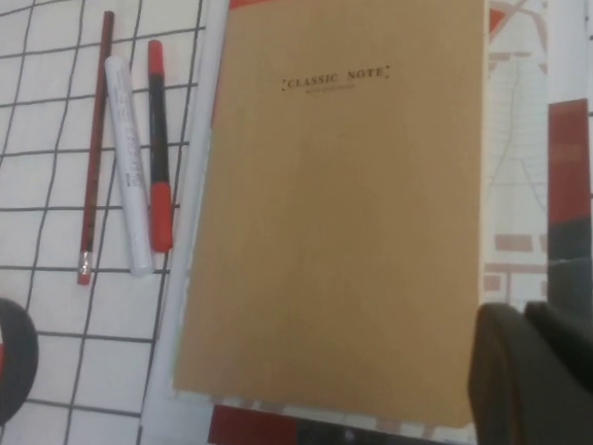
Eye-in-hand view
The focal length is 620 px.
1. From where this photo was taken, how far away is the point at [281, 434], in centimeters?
29.5 cm.
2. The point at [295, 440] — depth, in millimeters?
292 mm.
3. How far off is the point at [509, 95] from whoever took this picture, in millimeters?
290 mm.
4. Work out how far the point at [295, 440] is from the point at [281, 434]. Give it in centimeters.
0.8 cm.
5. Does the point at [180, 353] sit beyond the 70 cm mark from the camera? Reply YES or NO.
NO.
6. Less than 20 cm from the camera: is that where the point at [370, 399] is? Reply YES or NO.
NO.
